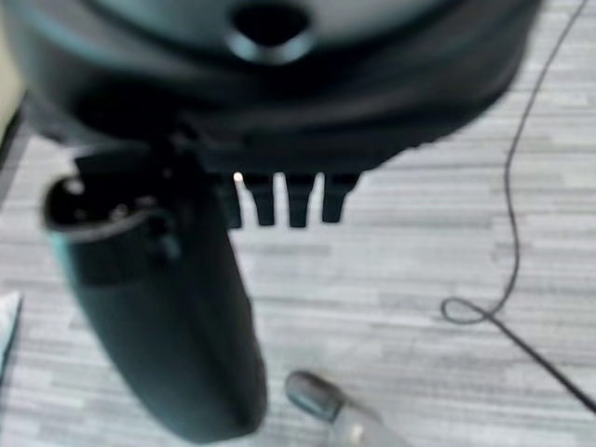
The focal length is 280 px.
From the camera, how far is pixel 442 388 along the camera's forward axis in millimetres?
568

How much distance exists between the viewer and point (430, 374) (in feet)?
1.898

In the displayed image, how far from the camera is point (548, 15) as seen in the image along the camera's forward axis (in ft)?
2.574

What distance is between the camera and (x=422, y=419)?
55.8 centimetres

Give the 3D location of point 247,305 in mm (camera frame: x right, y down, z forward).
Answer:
(-16, 24, 91)

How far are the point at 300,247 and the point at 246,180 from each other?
607 mm

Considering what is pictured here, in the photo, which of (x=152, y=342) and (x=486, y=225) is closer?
(x=152, y=342)

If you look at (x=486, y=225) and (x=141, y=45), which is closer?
(x=141, y=45)

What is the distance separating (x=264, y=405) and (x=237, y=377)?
3.0 centimetres

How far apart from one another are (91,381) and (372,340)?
68.4cm

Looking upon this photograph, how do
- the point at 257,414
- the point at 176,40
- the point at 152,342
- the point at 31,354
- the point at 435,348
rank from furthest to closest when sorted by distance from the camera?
the point at 31,354 > the point at 435,348 > the point at 257,414 > the point at 152,342 > the point at 176,40

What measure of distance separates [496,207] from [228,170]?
30.34 inches

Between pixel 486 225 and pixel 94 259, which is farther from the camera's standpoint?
pixel 486 225

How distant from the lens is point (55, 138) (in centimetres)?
6.1

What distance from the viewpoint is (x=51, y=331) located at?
751 mm

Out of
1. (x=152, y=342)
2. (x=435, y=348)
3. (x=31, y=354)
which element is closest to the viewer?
(x=152, y=342)

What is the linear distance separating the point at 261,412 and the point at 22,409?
0.969 m

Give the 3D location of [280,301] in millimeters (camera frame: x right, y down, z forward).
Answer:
(-38, 163, 672)

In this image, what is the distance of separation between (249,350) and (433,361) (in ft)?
2.036

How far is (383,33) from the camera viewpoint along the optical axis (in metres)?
0.045

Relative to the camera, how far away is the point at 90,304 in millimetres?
64

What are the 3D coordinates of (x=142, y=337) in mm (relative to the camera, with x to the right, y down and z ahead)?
(-38, 26, 70)

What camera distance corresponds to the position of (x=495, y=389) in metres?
0.553
